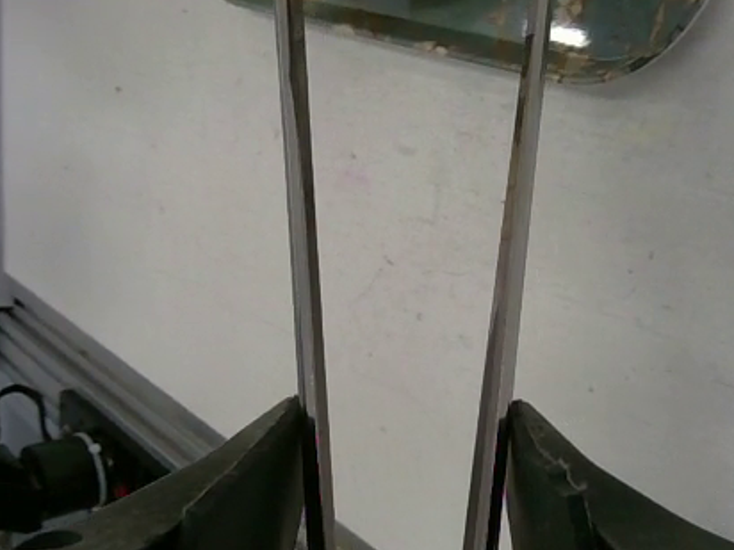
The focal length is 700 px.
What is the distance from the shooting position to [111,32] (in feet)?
1.809

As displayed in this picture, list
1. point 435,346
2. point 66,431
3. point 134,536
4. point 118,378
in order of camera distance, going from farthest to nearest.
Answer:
point 66,431
point 118,378
point 435,346
point 134,536

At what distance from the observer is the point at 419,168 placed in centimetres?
33.1

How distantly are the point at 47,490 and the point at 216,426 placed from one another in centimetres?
17.3

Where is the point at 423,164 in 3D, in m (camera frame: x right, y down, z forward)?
(0.027, -0.051, 0.329)

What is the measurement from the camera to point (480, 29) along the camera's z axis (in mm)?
297

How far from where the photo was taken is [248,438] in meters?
0.119

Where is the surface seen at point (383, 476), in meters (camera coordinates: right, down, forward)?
(0.009, 0.106, 0.361)

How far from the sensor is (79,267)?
0.630 meters

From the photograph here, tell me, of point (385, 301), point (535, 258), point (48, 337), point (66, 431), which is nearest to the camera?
point (535, 258)

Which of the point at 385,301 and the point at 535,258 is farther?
the point at 385,301

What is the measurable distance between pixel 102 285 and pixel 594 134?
0.457 metres

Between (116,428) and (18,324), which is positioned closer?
(116,428)

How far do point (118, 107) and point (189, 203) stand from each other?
0.121 m

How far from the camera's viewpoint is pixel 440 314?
327 millimetres

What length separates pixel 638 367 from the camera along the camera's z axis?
0.833ft

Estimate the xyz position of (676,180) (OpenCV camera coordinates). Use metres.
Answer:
(0.110, -0.034, 0.241)

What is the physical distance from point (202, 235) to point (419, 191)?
0.198m

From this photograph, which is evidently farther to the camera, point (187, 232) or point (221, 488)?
point (187, 232)

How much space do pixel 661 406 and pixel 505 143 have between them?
12.5cm

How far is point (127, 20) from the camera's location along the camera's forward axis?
1.743 ft

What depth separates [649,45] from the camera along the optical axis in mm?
242

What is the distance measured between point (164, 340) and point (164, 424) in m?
0.068
